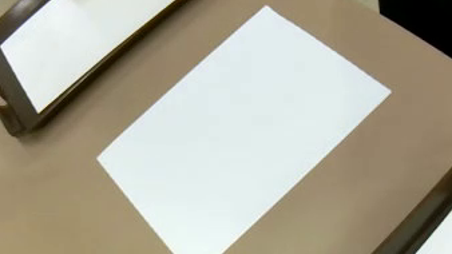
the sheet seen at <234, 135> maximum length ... 294 mm.
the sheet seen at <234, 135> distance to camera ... 543 mm.
